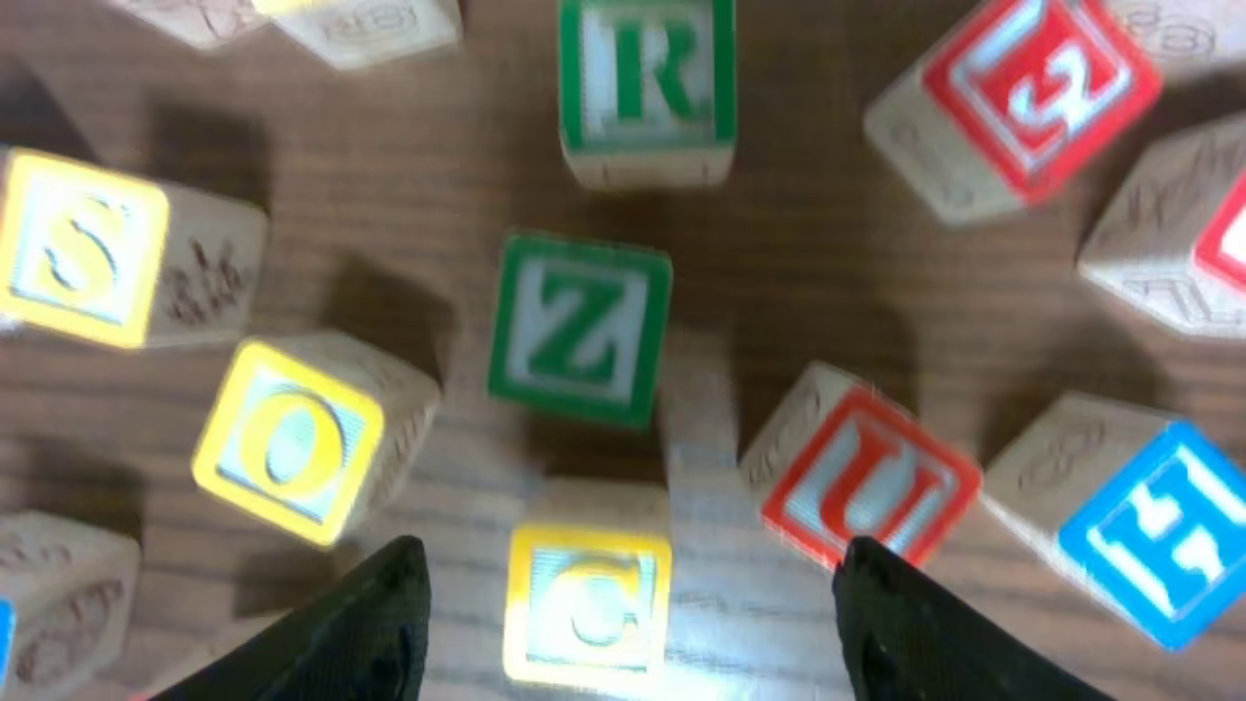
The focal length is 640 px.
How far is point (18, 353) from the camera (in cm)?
14.6
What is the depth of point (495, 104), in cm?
13.7
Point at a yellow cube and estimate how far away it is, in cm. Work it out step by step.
Location: (590, 544)
Opposite edges: (508, 579), (669, 592)
Span in pixels = sqrt((669 - 508)^2 + (592 - 579)^2) = 162 px
Physical span: about 2.9 cm
Depth = focal length * physical span / span in pixels = 640 * 2.9 / 162 = 11.5 cm
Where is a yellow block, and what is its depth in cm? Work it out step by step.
Location: (296, 425)
Opposite edges: (215, 406), (363, 480)
Span in pixels = sqrt((363 - 215)^2 + (480 - 406)^2) = 165 px
Physical span: about 3.0 cm
Depth = focal length * physical span / span in pixels = 640 * 3.0 / 165 = 11.6 cm
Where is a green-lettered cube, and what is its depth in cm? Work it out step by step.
Location: (586, 291)
Opposite edges: (566, 414), (592, 243)
Span in pixels = sqrt((592 - 566)^2 + (414 - 243)^2) = 173 px
Physical span: about 3.0 cm
Depth = focal length * physical span / span in pixels = 640 * 3.0 / 173 = 11.1 cm
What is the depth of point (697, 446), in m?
0.141
